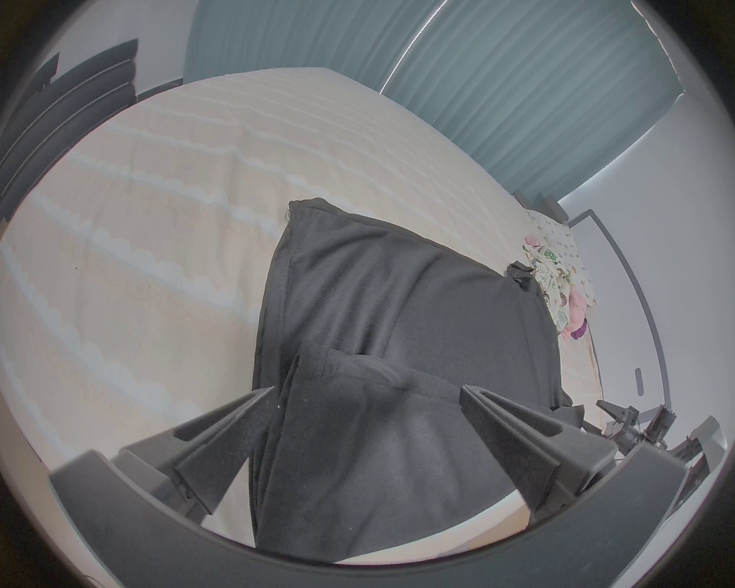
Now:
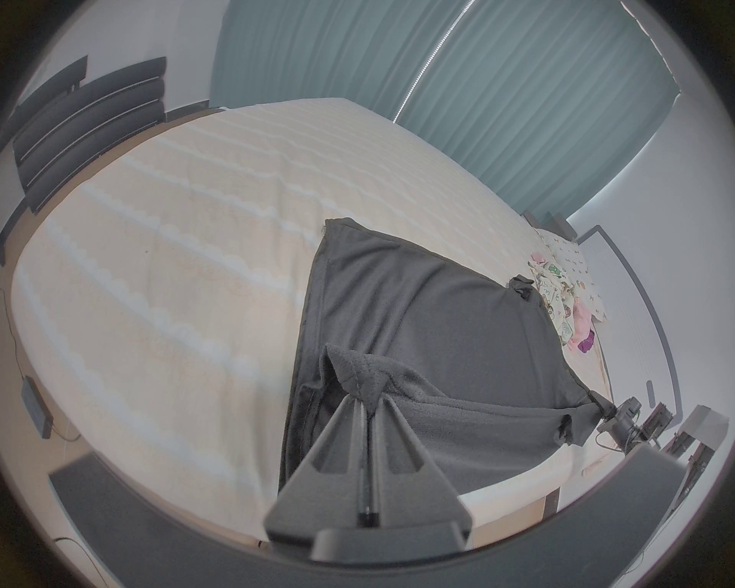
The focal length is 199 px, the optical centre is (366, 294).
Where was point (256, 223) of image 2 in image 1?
[199, 213]
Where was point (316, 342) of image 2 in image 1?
[278, 372]
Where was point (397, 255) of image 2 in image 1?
[383, 244]
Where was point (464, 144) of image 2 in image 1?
[455, 120]
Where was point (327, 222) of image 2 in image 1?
[292, 205]
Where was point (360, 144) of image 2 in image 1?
[341, 112]
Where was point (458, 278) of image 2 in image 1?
[456, 270]
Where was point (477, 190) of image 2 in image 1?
[470, 167]
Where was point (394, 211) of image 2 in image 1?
[380, 189]
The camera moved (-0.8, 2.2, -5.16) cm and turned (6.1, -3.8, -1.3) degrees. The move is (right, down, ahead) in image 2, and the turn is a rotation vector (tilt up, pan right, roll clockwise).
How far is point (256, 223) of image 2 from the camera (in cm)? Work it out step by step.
Match in image 1: (199, 213)
Lens distortion: too large to triangulate
Depth by eye: about 19.8 cm
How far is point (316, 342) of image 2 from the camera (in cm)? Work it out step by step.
Match in image 1: (278, 372)
Lens distortion: too large to triangulate
Depth by eye: about 16.2 cm
